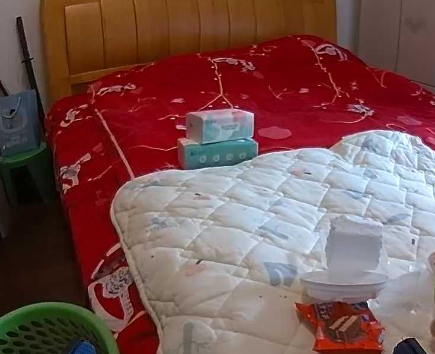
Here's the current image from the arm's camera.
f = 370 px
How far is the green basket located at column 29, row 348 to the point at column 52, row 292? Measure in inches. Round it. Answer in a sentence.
My estimate is 29 in.
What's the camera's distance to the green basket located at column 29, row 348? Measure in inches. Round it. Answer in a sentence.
It's roughly 19 in from the lens.
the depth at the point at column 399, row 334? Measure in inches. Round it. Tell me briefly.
Close to 12 in.
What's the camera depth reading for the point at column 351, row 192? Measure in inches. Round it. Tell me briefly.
Around 24 in.
